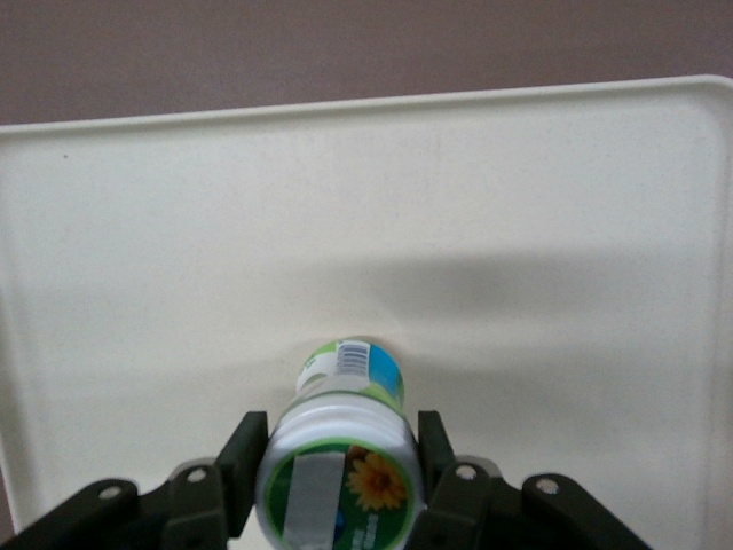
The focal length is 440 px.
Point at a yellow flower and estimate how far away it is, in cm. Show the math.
Pixel: (378, 484)
Opposite edges: (356, 494), (397, 472)
Span in the image = sqrt((397 - 356)^2 + (494 - 472)^2) = 47 px
True span ≈ 1.4 cm
Distance from the camera = focal length * true span / span in the image = 440 * 1.4 / 47 = 13.1 cm
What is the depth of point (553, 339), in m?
0.224
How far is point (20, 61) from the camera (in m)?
0.209
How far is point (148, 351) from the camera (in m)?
0.229
